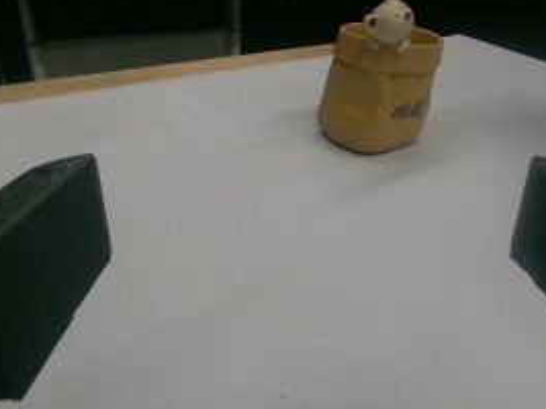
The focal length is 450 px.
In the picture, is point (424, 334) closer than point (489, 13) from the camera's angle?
Yes

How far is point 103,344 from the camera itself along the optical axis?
0.173 metres

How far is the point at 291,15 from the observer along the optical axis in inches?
93.99

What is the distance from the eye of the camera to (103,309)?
0.615 feet

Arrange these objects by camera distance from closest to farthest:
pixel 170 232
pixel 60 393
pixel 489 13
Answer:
pixel 60 393
pixel 170 232
pixel 489 13

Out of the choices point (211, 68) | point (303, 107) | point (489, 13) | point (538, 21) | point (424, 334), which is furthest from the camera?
point (489, 13)

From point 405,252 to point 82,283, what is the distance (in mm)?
180

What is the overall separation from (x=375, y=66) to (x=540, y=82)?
0.326m

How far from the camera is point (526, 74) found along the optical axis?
20.50 inches

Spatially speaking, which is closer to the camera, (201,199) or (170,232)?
(170,232)

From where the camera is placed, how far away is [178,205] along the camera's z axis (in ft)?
0.831

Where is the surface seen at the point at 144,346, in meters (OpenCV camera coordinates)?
(-0.050, 0.055, 0.173)

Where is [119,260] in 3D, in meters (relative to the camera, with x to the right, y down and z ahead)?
(-0.072, 0.027, 0.213)

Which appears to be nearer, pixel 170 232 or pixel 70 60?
pixel 170 232

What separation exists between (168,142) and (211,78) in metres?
0.141

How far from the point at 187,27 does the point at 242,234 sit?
5.662 feet

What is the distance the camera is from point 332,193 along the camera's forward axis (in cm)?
27.5

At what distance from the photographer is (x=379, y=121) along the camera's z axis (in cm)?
30.4

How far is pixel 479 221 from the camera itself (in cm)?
26.0

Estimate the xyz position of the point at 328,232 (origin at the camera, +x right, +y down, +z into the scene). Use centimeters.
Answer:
(3.0, 1.5, 24.1)

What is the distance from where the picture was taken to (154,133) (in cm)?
32.6

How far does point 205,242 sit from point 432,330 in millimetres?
116

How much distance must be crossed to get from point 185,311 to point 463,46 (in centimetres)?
58.8
